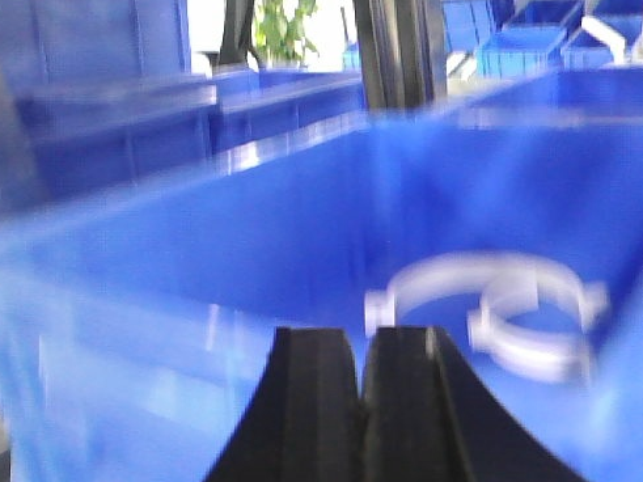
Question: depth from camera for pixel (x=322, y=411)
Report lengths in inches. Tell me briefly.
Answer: From where the picture was taken, pixel (x=322, y=411) is about 3.6in away.

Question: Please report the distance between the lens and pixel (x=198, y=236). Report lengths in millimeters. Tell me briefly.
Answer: In this image, the depth of pixel (x=198, y=236) is roughly 458mm.

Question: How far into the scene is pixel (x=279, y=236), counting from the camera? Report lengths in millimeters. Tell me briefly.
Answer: The depth of pixel (x=279, y=236) is 533mm.

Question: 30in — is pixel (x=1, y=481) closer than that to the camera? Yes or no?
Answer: Yes.

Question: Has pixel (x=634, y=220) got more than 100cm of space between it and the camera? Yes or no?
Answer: No.

